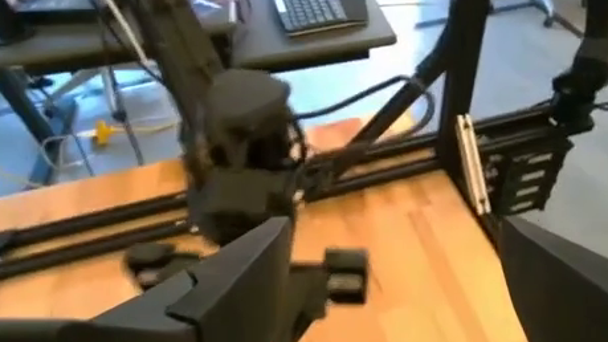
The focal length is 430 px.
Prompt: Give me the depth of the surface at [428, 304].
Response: About 555 mm.

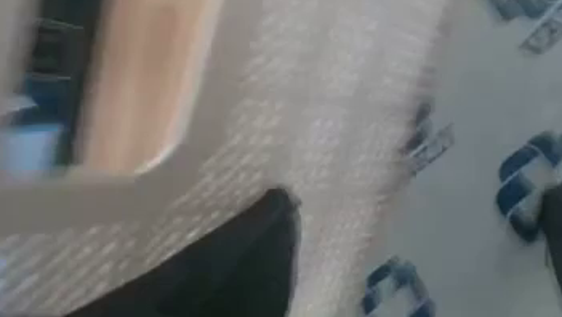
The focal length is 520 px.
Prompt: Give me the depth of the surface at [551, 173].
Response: About 103 mm.

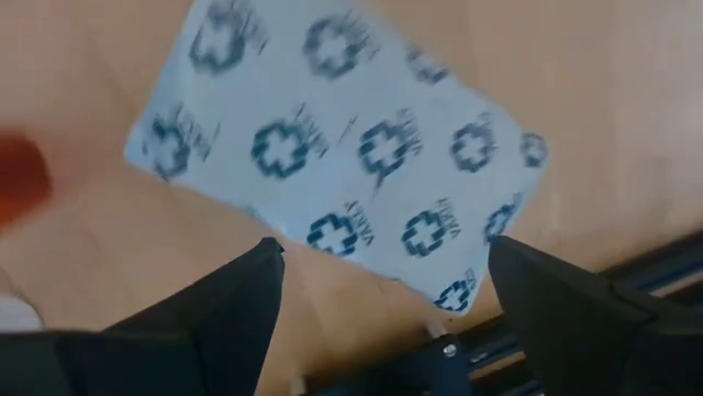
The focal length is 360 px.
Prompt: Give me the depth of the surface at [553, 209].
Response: About 242 mm.

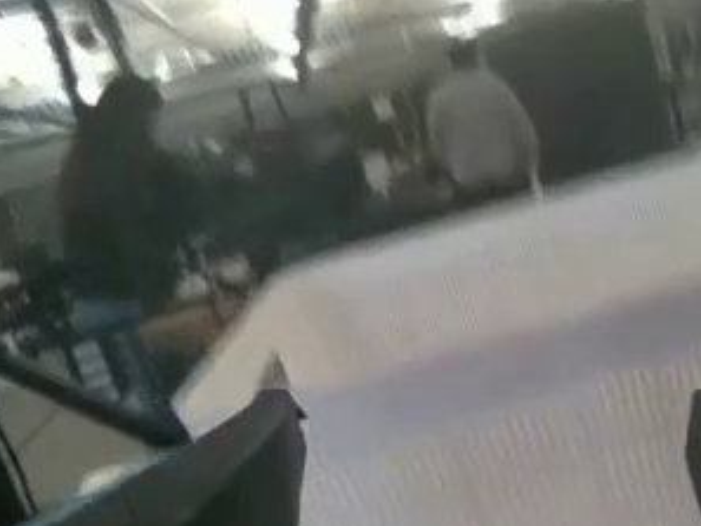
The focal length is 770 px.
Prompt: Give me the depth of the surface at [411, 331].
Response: About 499 mm.

